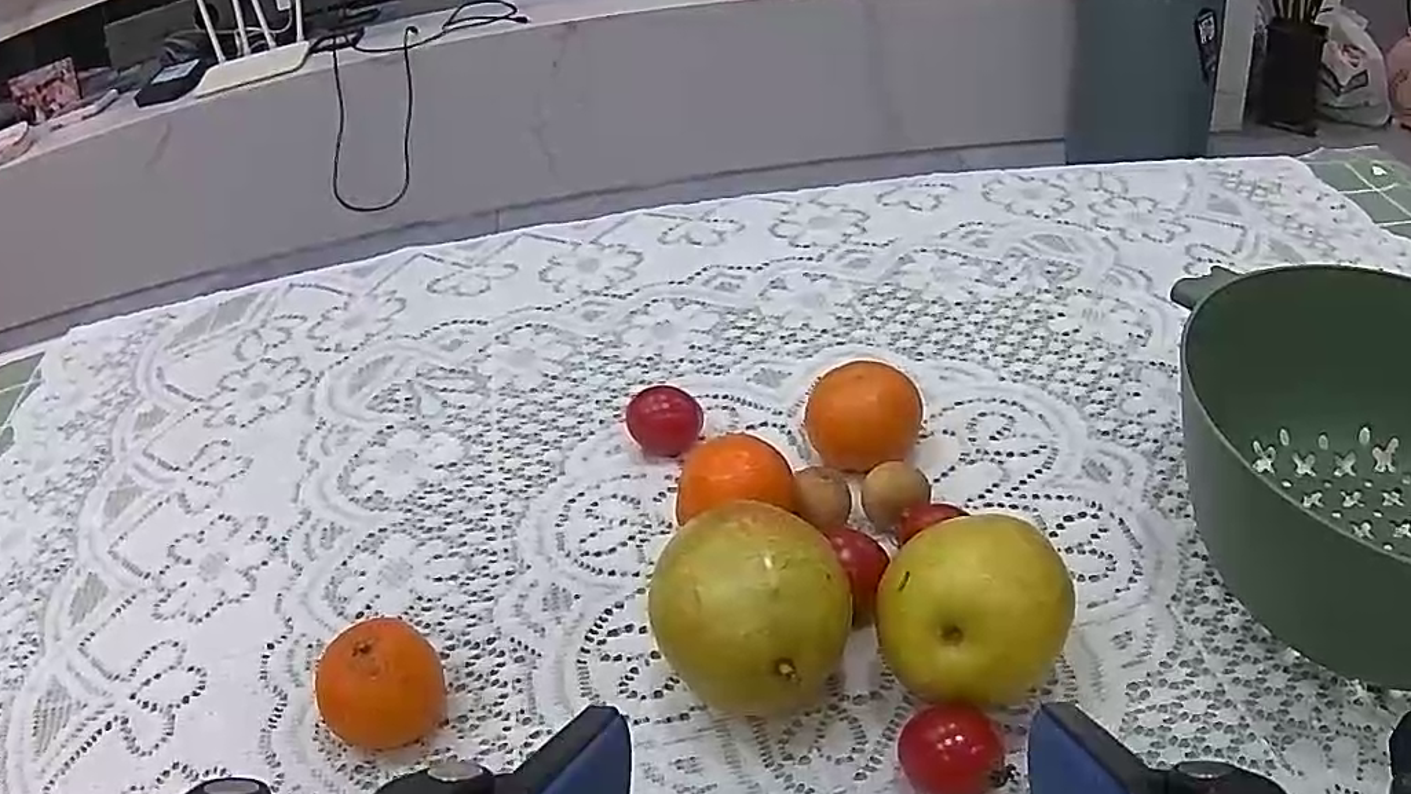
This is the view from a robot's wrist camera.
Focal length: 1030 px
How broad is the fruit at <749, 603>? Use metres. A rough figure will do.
0.06 m
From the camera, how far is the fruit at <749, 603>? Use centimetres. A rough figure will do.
30 cm
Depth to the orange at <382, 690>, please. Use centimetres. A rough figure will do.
30 cm
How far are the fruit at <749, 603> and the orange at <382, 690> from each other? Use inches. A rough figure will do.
5 in
